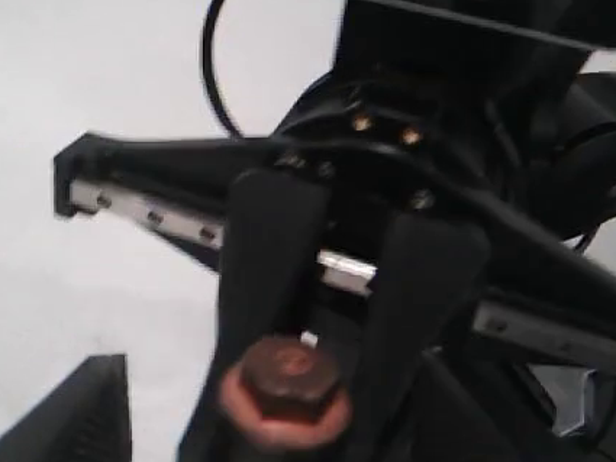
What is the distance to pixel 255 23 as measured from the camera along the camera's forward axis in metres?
0.668

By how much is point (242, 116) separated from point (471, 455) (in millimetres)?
665

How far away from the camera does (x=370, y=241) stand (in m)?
0.173

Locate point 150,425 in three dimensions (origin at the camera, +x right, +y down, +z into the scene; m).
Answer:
(-0.114, 0.141, 0.516)

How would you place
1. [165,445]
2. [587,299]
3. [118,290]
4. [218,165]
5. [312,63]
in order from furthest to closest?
1. [312,63]
2. [118,290]
3. [165,445]
4. [218,165]
5. [587,299]

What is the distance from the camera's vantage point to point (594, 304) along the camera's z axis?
0.167m

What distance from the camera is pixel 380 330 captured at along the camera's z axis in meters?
0.148

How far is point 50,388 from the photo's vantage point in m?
0.506

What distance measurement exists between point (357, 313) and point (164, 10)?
1.865 ft

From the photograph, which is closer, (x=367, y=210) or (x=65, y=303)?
(x=367, y=210)

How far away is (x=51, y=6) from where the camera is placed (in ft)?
2.239

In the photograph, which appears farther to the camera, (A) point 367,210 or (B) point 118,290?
(B) point 118,290

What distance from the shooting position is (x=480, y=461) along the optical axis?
86 millimetres

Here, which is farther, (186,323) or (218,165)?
(186,323)

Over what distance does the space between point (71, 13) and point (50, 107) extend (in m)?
0.114

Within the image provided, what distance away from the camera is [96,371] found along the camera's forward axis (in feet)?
0.345

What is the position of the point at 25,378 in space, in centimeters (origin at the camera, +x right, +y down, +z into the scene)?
(-20.2, 10.6, 50.4)

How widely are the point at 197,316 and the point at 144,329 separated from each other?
52 mm

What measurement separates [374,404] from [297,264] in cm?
3.6

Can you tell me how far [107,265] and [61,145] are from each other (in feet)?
0.553

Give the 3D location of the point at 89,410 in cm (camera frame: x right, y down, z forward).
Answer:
(-2.9, 2.4, 9.4)

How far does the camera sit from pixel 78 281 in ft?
1.932

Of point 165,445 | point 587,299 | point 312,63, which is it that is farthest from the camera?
point 312,63
